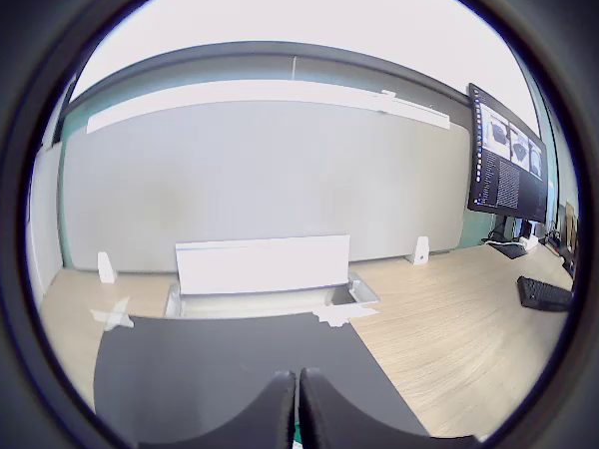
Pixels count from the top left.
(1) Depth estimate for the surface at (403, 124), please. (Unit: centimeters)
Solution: 48.1 cm
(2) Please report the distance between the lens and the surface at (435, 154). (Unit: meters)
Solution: 0.520 m
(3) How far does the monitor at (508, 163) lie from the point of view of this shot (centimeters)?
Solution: 54.7 cm
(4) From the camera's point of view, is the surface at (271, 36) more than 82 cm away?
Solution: no
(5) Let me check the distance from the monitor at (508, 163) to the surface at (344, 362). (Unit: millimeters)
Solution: 703 mm
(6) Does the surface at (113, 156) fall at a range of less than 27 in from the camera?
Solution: yes
